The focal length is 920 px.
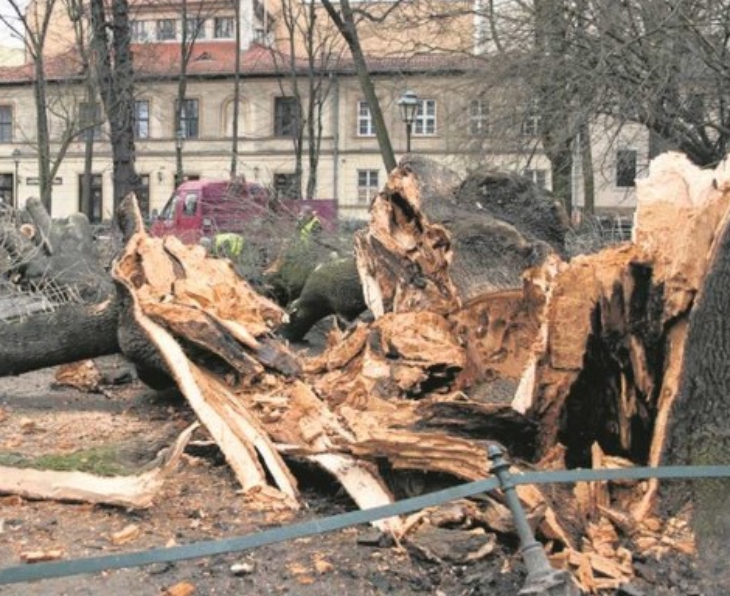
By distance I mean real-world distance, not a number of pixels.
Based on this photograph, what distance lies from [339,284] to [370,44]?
33641 millimetres

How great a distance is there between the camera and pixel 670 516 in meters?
3.85

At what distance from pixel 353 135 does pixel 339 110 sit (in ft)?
4.19

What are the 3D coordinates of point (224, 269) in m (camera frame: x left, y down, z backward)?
(1.06, -0.22, -6.92)

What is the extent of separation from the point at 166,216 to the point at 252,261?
9.47 meters

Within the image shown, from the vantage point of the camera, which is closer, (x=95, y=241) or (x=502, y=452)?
(x=502, y=452)

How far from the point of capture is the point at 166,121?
42.3 metres

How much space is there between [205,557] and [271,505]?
2.40 feet

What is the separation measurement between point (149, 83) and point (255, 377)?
3481 cm

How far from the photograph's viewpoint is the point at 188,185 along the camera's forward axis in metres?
22.9

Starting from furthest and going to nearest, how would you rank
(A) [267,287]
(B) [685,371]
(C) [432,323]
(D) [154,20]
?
(D) [154,20], (A) [267,287], (C) [432,323], (B) [685,371]

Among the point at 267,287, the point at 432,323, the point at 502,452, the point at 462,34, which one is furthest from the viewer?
the point at 462,34

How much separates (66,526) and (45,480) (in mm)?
381

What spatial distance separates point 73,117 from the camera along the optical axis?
28.0 meters

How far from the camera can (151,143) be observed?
139ft

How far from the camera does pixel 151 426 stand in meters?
6.05

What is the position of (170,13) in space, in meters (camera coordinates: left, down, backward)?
(7.98, -11.66, -37.19)

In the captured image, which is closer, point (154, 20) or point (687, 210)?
point (687, 210)

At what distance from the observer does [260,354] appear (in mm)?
5649

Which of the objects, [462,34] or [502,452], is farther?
[462,34]

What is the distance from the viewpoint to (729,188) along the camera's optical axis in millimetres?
4009

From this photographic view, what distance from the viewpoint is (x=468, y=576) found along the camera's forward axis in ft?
11.2

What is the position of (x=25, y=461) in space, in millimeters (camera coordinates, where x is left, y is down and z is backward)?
(1587, 765, -4325)
